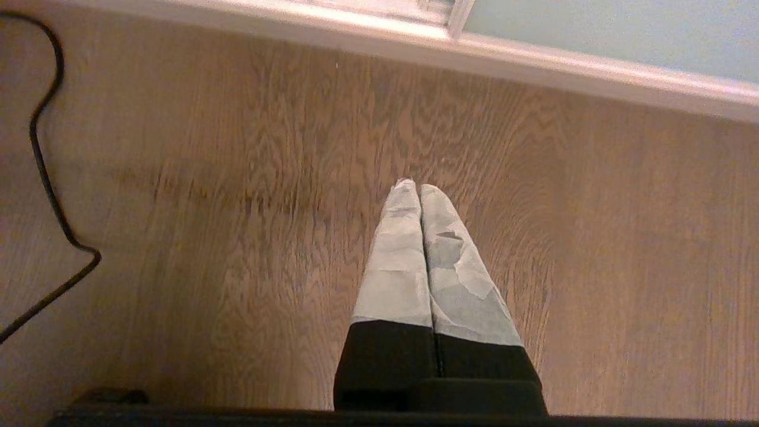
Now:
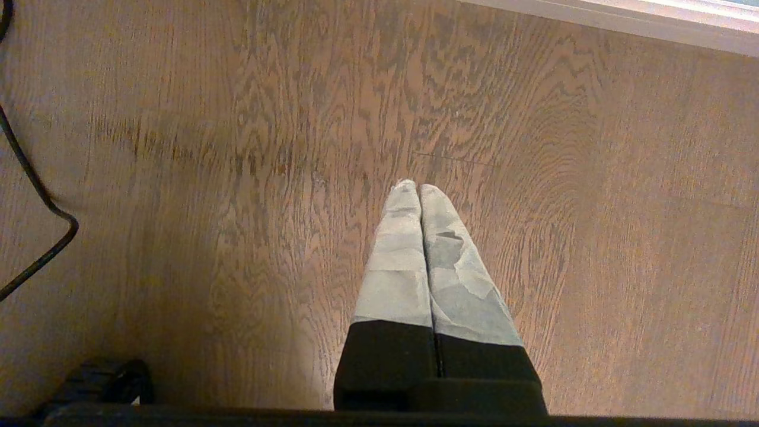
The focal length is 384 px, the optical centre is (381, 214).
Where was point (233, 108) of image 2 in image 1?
[246, 156]
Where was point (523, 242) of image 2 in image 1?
[508, 275]
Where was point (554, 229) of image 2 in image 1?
[535, 262]
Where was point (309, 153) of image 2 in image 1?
[312, 195]
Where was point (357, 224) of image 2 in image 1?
[354, 259]
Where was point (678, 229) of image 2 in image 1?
[648, 262]
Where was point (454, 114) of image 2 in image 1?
[440, 160]
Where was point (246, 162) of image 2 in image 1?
[255, 202]
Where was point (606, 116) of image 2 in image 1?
[573, 161]
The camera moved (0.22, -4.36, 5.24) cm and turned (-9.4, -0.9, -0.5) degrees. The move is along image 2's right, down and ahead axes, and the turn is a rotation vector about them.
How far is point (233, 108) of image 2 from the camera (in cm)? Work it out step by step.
Same point in image 1: (246, 156)
Lens distortion: small
With the camera's turn undone = (246, 156) rotated by (9.4, 0.9, 0.5) degrees = (248, 89)
Disparity in y = 89 - 108 = -19 px
Pixels from centre = 89 - 214 = -125 px
Depth = (focal length · move down - pixels from centre · move ahead) / disparity = (384 · (-4.36) - (-125) · 5.24) / (-19) = (-1674.24 - (-655)) / (-19) = -1019.24 / (-19) = 53.6 cm
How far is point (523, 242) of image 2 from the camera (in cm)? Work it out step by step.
Same point in image 1: (508, 275)
Lens distortion: small
With the camera's turn undone = (508, 275) rotated by (9.4, 0.9, 0.5) degrees = (513, 213)
Disparity in y = 213 - 242 = -29 px
Pixels from centre = 213 - 214 = -1 px
Depth = (focal length · move down - pixels from centre · move ahead) / disparity = (384 · (-4.36) - (-1) · 5.24) / (-29) = (-1674.24 - (-5.24)) / (-29) = -1669 / (-29) = 57.6 cm
